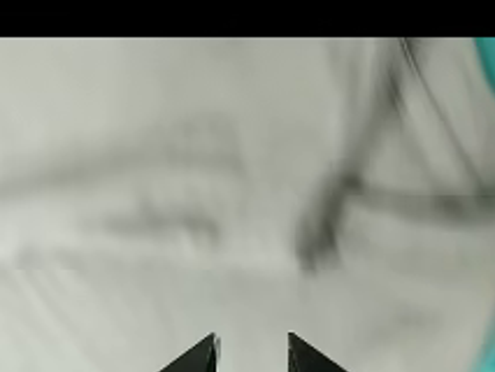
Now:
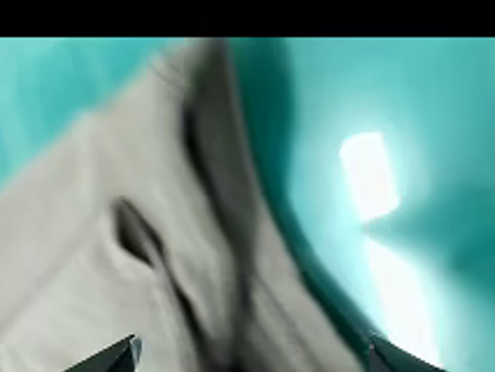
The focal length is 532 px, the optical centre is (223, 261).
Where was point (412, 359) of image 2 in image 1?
on the gripper
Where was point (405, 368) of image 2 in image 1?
on the gripper
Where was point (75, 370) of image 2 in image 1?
on the gripper
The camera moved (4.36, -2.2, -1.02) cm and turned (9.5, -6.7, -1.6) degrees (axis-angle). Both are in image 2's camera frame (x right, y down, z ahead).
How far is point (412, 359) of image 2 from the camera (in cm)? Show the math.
In image 1: it moves with the camera, so can't triangulate
Estimated depth ≈ 16.8 cm
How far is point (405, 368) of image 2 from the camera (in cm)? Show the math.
In image 1: it moves with the camera, so can't triangulate
Estimated depth ≈ 16.0 cm
